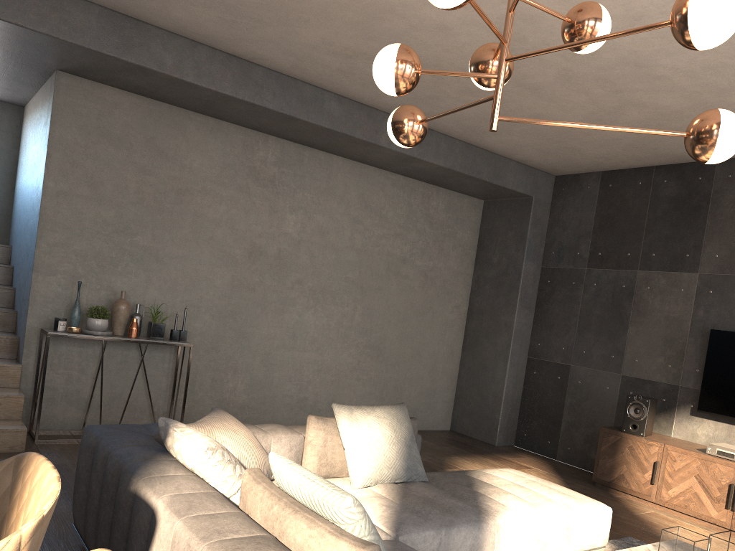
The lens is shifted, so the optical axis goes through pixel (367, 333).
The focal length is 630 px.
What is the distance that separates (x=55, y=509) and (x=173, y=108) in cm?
336

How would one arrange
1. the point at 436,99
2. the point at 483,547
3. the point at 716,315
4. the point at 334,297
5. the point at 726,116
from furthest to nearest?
the point at 334,297 → the point at 716,315 → the point at 436,99 → the point at 483,547 → the point at 726,116

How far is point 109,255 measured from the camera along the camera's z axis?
5.11 metres

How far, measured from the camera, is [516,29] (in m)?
3.70

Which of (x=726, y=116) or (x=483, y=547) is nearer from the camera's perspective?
(x=726, y=116)

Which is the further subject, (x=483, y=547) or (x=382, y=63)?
(x=483, y=547)

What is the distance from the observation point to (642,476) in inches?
211

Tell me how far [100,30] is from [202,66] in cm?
71

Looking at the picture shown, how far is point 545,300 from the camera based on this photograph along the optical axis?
6987 mm

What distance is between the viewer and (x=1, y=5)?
152 inches

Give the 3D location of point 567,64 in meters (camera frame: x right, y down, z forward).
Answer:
(1.29, -1.73, 4.08)

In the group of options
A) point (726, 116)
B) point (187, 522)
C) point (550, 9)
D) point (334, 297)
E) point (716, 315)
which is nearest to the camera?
point (187, 522)

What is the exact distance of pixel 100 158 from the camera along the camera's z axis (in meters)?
4.99

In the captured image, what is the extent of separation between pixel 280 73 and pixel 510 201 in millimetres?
3188

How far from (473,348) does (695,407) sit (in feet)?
8.21

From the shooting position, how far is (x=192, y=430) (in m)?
2.64

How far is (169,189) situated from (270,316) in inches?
57.3

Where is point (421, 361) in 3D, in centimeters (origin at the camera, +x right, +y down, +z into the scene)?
(62, 31, 719)

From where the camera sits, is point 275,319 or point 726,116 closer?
point 726,116

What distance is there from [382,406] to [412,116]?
166 cm

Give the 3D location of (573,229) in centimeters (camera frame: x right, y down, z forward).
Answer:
(220, -111, 677)

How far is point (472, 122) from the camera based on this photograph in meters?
5.55

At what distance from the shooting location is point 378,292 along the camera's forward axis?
6.72 m
